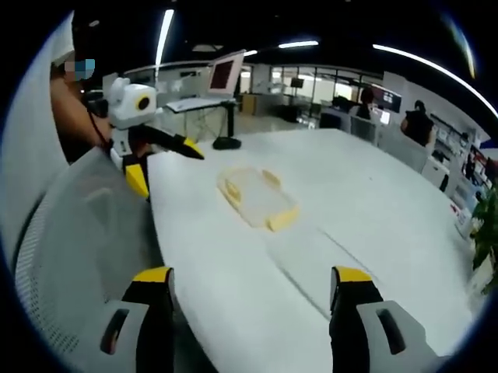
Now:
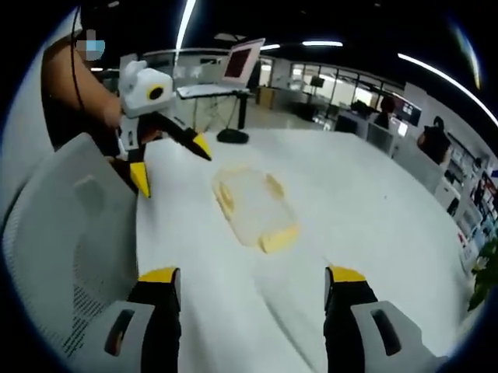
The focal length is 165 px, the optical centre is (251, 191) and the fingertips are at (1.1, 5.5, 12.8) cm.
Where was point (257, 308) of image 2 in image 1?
[272, 278]
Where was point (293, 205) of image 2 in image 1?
[291, 192]
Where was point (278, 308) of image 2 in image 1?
[293, 274]
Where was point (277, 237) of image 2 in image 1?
[281, 218]
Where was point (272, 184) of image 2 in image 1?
[269, 177]
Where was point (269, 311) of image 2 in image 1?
[285, 277]
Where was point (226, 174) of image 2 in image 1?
[228, 173]
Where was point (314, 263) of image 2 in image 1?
[316, 237]
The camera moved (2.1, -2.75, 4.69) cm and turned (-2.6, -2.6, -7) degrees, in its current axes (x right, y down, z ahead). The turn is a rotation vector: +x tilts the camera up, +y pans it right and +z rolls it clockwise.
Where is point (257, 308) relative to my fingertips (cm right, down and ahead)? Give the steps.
Match in image 1: (272, 278)
Lens distortion: too large to triangulate
Depth ≈ 15.7 cm
Right of the camera ≈ 0.7 cm
Down from the camera ≈ 13.7 cm
From the fingertips = (right, down, depth) − fingertips = (0.7, 13.7, 15.7) − (1.1, 5.5, 12.8) = (-0.4, 8.2, 2.9) cm
Between the fingers? no
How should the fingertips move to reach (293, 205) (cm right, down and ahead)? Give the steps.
Match in image 1: (291, 192)
Lens distortion: small
With the camera's turn undone = (291, 192) rotated by (2.6, 2.6, 7) degrees = (299, 190)
Parallax in y = 190 − 205 = -15 px
Pixels from centre = 190 − 191 = -1 px
Depth = (focal length × move down − pixels from centre × move ahead) / parallax = (165 × (-2.75) − (-1) × 4.69) / (-15) = (-453.75 − (-4.69)) / (-15) = -449.06 / (-15) = 29.9 cm
Right of the camera ≈ 7.9 cm
Down from the camera ≈ 2.7 cm
From the fingertips = (right, down, depth) − fingertips = (7.9, 2.7, 29.9) − (1.1, 5.5, 12.8) = (6.8, -2.8, 17.1) cm
Between the fingers? no
